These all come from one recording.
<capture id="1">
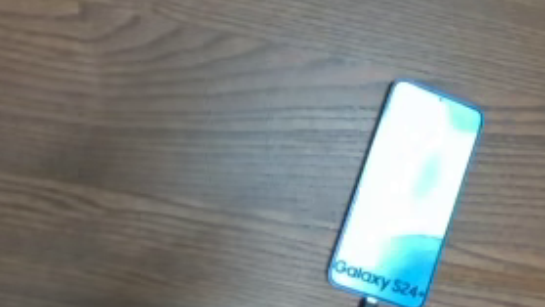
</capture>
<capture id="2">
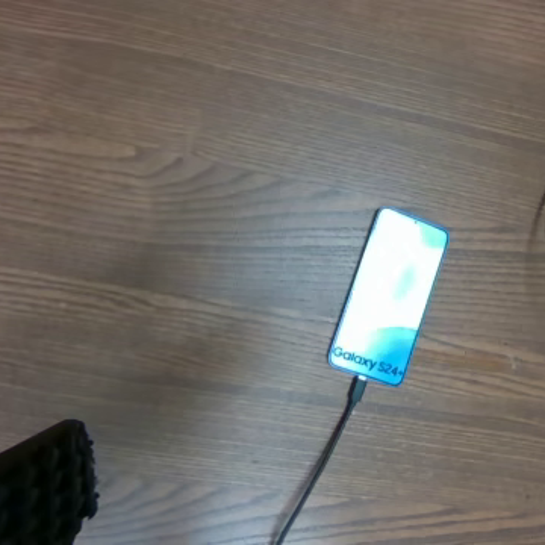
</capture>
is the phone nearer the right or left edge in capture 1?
right
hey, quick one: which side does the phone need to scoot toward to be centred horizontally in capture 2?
left
